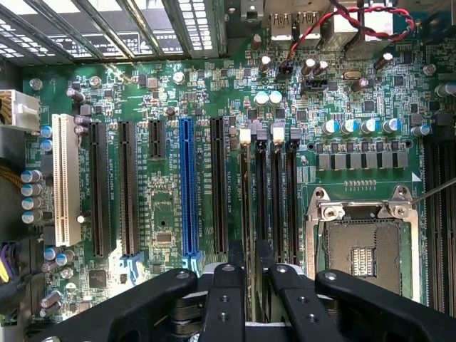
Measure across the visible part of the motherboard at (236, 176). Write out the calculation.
Actual span ≈ 27.2 cm
Endpoints: (24, 186), (424, 168)
Span in pixels = √((424 - 24)² + (186 - 168)²) = 400 px
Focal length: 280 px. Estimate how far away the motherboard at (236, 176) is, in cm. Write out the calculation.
Depth = focal length · actual span / span in pixels = 280 · 27.2 / 400 = 19.0 cm
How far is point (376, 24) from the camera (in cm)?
16.2
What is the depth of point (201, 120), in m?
0.19
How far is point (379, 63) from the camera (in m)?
0.18
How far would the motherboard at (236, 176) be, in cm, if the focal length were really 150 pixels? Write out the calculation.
Depth = focal length · actual span / span in pixels = 150 · 27.2 / 400 = 10.2 cm
